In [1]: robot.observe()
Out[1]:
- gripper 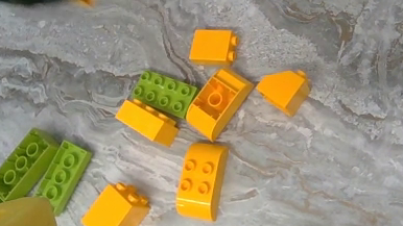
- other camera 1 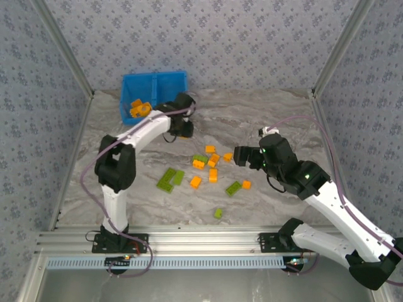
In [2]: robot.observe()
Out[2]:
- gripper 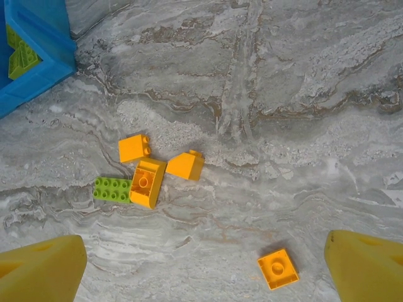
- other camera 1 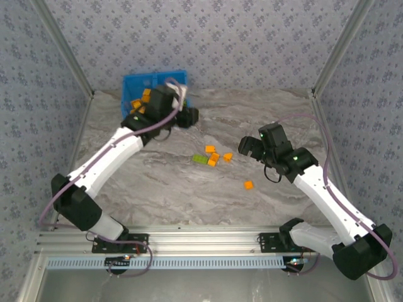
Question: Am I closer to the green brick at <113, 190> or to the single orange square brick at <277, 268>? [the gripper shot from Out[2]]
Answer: closer: the single orange square brick

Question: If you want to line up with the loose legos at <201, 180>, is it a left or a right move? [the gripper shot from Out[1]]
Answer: The loose legos at <201, 180>? left.

